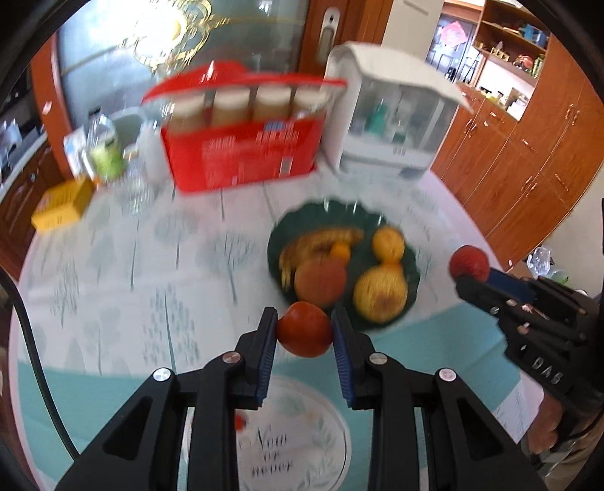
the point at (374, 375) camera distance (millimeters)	71
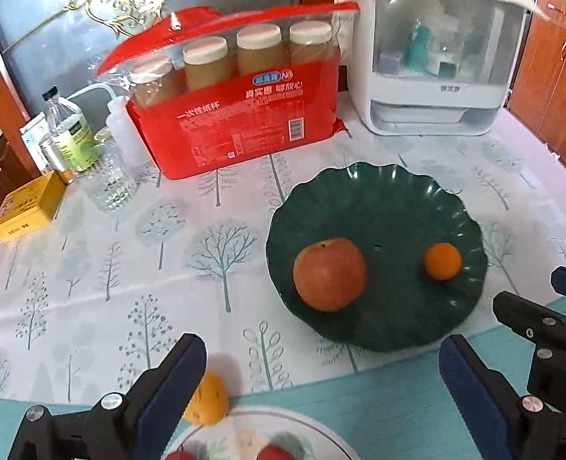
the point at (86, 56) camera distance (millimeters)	431
